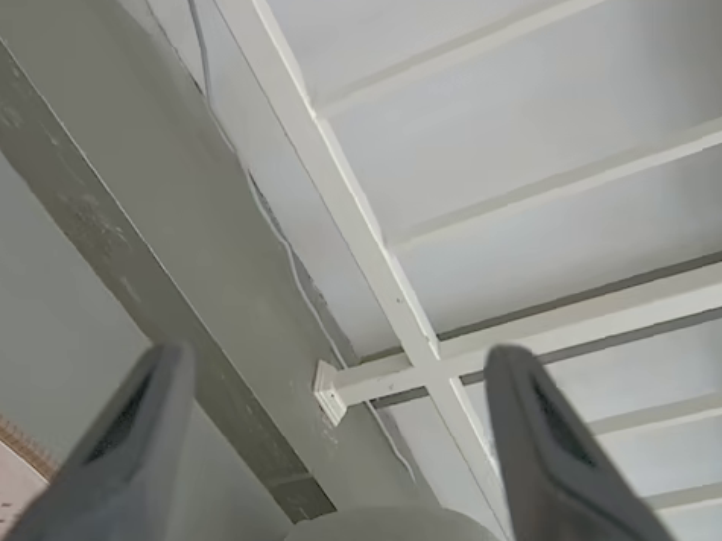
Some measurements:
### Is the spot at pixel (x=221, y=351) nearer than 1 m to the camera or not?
yes

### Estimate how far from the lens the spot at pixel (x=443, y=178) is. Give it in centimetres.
approx. 112.0 cm

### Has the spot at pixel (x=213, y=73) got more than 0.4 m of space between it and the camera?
yes

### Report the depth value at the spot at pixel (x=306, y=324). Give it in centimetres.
approx. 108.8 cm

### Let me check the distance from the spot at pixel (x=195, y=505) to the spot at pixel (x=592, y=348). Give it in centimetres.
approx. 68.5 cm

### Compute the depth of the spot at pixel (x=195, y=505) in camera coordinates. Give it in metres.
approx. 0.805 m

